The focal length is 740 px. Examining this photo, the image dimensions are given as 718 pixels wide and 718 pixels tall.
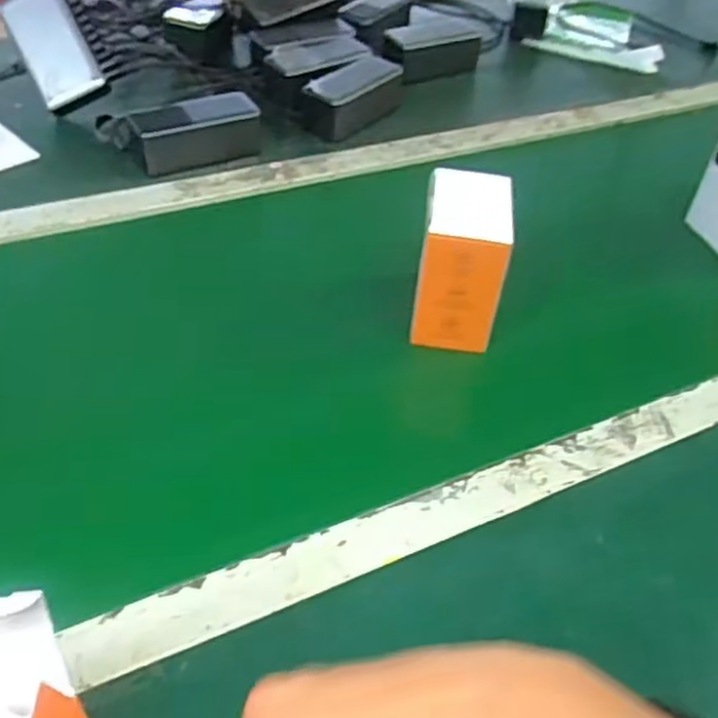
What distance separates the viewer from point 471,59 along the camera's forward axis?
3.251 ft

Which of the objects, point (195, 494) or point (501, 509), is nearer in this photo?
point (501, 509)

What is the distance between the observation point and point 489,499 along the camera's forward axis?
49.6 centimetres

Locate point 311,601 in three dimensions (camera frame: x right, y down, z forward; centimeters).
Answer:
(-2.8, 14.5, 43.9)

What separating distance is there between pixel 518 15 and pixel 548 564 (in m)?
0.913

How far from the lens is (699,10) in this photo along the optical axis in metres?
1.479

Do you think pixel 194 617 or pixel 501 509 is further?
pixel 501 509

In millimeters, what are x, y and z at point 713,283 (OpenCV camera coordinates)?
(379, -81, 782)

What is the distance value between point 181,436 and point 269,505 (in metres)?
0.092

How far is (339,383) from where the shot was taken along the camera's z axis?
2.028 ft

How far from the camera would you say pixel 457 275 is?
1.850 ft

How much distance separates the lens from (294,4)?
3.125 feet

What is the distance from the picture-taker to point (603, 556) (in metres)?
0.465

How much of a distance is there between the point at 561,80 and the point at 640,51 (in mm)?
113

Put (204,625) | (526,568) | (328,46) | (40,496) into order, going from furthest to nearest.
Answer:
(328,46), (40,496), (526,568), (204,625)

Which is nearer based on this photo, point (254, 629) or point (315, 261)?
point (254, 629)

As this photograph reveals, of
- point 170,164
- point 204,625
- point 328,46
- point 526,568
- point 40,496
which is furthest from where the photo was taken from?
point 328,46

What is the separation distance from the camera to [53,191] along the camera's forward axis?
79.2 cm

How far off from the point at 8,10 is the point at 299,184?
361mm

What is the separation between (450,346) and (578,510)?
17.4 cm

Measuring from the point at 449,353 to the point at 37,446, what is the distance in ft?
1.113

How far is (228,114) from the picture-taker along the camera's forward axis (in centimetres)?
77.0

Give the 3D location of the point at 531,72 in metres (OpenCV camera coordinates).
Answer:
(0.256, -0.425, 1.098)
